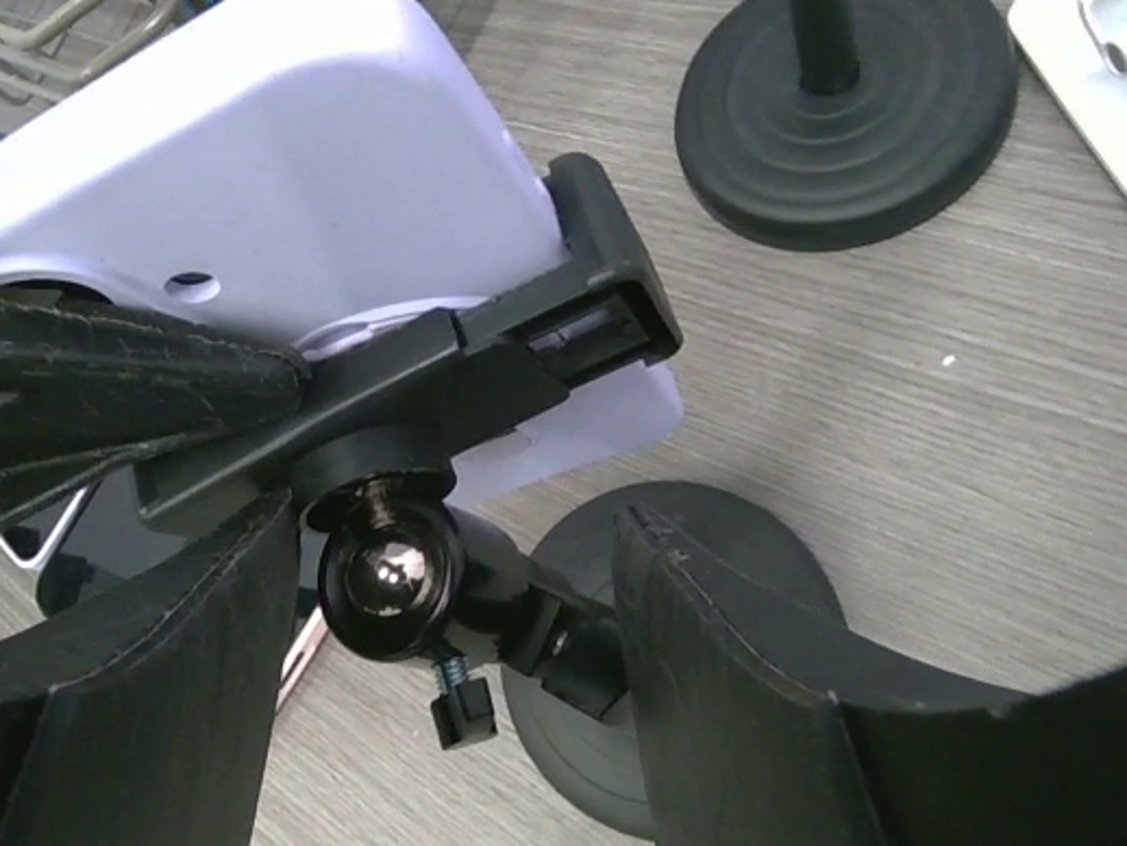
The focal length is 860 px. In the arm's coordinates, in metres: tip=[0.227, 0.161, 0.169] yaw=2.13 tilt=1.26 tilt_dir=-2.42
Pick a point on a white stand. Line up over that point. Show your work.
White stand: pixel (1101, 33)
Going straight down, the gripper lands at: (453, 521)
Offset right in the picture ≈ 0.139 m
Offset up in the picture ≈ 0.143 m
Picture right, in the arm's axes = (cos(yaw), sin(yaw)) = (cos(2.13), sin(2.13)) = (-0.531, 0.848)
Picture up, in the arm's axes = (-sin(yaw), cos(yaw)) = (-0.848, -0.531)
Move = offset right × picture right + offset up × picture up = 0.139 × (-0.531, 0.848) + 0.143 × (-0.848, -0.531) = (-0.195, 0.042) m
Goal = tip + move = (0.227, 0.161) + (-0.195, 0.042) = (0.032, 0.203) m
Length of the move = √((-0.195)² + 0.042²) = 0.199 m
Lined up to begin with (within 0.02 m)? 0.199 ≥ 0.02, so no
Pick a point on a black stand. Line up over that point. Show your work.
Black stand: pixel (849, 98)
Going straight down, the gripper lands at: (453, 521)
Offset right in the picture ≈ 0.077 m
Offset up in the picture ≈ 0.166 m
Picture right, in the arm's axes = (cos(yaw), sin(yaw)) = (cos(2.13), sin(2.13)) = (-0.531, 0.848)
Picture up, in the arm's axes = (-sin(yaw), cos(yaw)) = (-0.848, -0.531)
Move = offset right × picture right + offset up × picture up = 0.077 × (-0.531, 0.848) + 0.166 × (-0.848, -0.531) = (-0.182, -0.023) m
Goal = tip + move = (0.227, 0.161) + (-0.182, -0.023) = (0.045, 0.138) m
Length of the move = √((-0.182)² + (-0.023)²) = 0.183 m
Lined up to begin with (within 0.02 m)? 0.183 ≥ 0.02, so no
